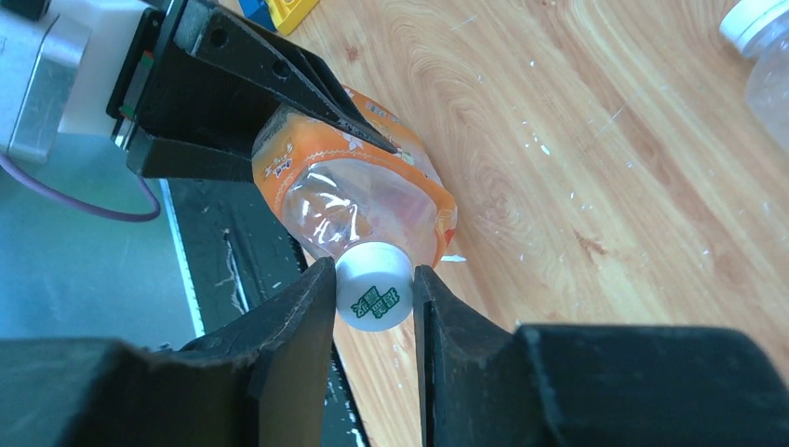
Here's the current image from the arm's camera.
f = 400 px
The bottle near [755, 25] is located 250 millimeters from the end effector's fingertips.
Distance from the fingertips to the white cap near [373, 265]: 11 millimeters.
